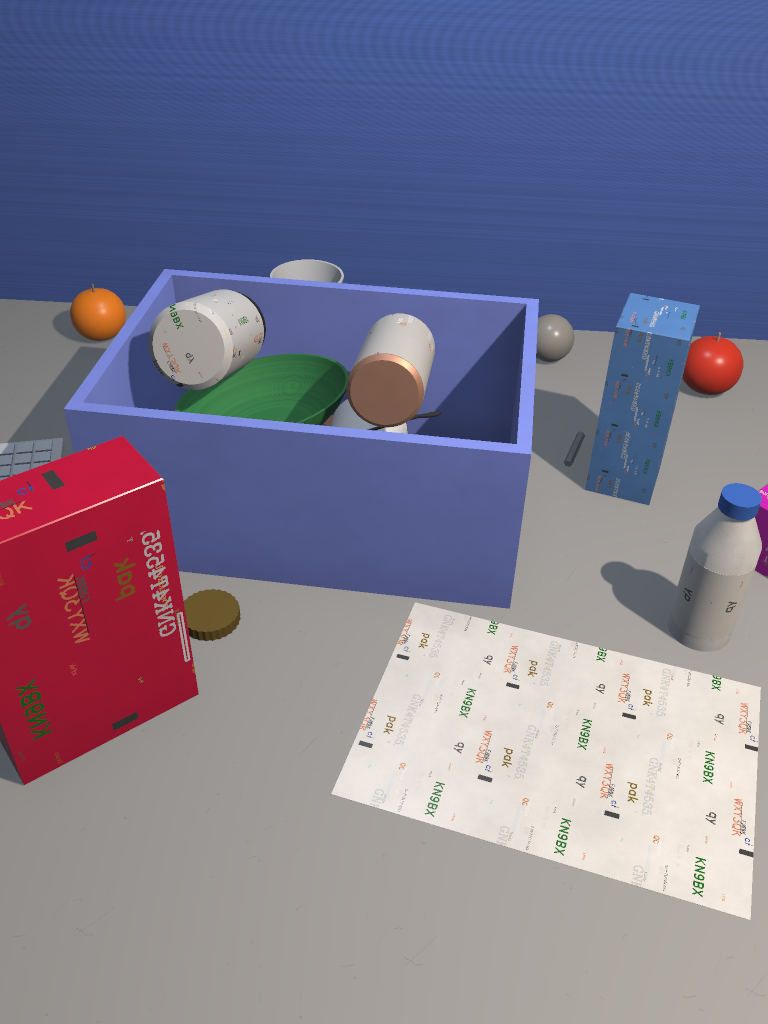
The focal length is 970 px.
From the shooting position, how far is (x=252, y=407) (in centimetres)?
95.7

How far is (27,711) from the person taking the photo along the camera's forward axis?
677 millimetres

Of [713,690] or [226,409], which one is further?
[226,409]

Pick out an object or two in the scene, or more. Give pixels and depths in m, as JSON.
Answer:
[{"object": "can", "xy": [391, 371], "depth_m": 0.805}]

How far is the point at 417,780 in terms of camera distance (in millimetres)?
723

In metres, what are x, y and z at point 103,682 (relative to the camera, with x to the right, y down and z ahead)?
(-0.205, 0.124, 0.708)

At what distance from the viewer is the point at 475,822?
697mm

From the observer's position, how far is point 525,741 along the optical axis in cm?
75.2

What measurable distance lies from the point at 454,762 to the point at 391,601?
17.8 centimetres

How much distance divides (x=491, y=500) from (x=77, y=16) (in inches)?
38.95

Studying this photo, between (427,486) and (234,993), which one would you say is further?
(427,486)

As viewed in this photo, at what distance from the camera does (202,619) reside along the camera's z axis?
32.74 inches

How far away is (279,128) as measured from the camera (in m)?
1.394

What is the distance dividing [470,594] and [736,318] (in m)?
0.899

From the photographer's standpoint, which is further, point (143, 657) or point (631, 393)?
point (631, 393)

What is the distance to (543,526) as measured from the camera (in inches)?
37.42

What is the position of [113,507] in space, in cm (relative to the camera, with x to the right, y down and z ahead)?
(-17.5, -0.3, 62.9)

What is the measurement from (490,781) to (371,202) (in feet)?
3.250
